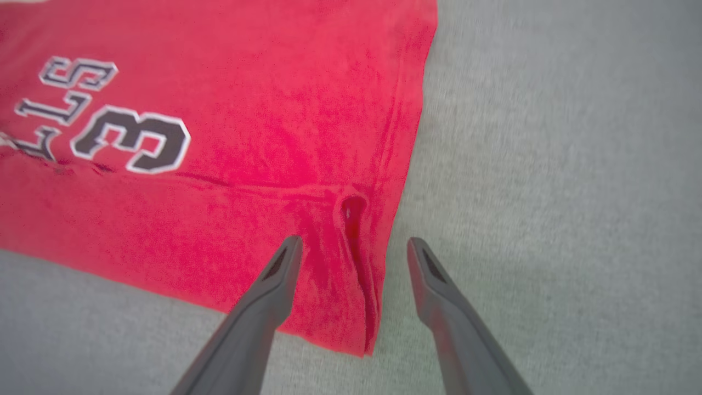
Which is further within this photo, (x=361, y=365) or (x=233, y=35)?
(x=233, y=35)

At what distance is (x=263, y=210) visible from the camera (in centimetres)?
15.5

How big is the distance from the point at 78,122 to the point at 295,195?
0.164m

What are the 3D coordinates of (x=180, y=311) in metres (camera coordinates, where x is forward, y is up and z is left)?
(0.161, -0.069, 0.102)

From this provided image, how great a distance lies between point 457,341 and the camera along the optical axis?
0.068 m

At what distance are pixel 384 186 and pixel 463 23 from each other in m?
0.140

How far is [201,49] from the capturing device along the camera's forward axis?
184 mm

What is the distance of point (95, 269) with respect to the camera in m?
0.164

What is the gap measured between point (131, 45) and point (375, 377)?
27.2cm

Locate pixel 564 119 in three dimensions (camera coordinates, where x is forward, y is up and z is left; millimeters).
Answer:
(168, 49, -135)

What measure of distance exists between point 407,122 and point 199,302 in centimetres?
16.0

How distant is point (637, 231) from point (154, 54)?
326 millimetres

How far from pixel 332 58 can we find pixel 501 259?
0.156 m

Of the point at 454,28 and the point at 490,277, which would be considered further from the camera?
the point at 454,28

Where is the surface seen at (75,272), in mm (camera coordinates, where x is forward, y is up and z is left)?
(173, -51, 182)

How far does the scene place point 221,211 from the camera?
0.514 feet

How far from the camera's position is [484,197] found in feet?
0.519

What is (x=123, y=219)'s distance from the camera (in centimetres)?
16.1

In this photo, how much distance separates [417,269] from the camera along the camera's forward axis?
0.094 meters

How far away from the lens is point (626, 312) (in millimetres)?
140
